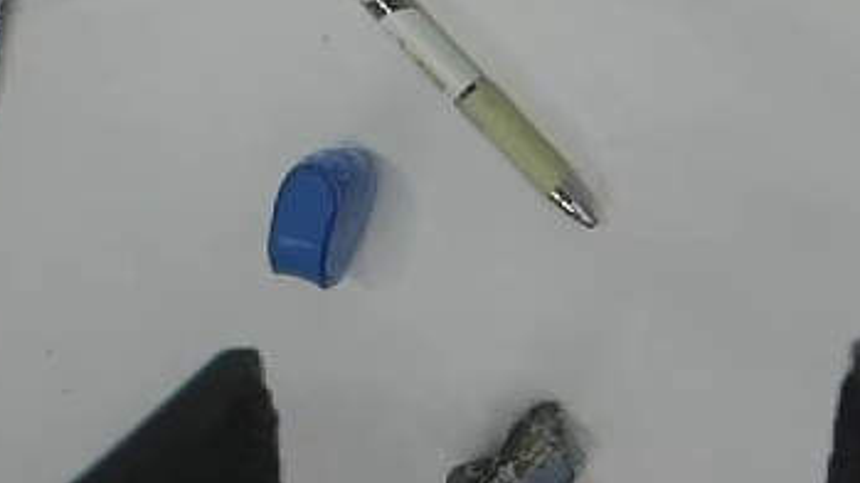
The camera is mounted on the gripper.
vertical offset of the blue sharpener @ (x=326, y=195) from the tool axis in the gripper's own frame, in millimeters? It's 85 millimeters down in the gripper's frame.
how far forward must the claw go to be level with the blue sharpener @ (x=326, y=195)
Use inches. 8.0 inches from the fingertips.
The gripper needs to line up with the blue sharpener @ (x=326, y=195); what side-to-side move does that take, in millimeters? Around 58 millimeters to the left.
